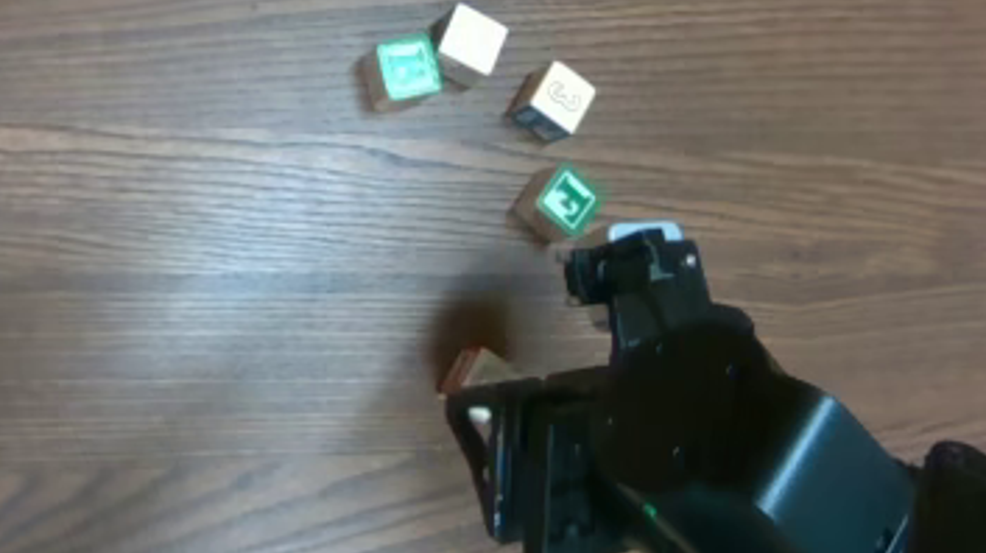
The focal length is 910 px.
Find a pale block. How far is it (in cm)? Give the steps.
Pixel: (548, 107)
Edges: (534, 133), (570, 70)
Apparent span = sqrt((570 - 534)^2 + (133 - 70)^2) = 73 px
Actual span: about 3.9 cm
Depth = focal length * actual span / apparent span = 910 * 3.9 / 73 = 48.6 cm
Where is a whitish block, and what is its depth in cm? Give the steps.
Pixel: (467, 37)
Edges: (432, 29), (495, 60)
Apparent span = sqrt((495 - 432)^2 + (60 - 29)^2) = 70 px
Actual span: about 3.7 cm
Depth = focal length * actual span / apparent span = 910 * 3.7 / 70 = 48.1 cm
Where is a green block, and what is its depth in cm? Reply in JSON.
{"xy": [406, 54], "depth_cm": 46.3}
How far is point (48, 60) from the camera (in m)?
0.441
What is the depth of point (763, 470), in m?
0.229
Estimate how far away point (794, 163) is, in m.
0.561
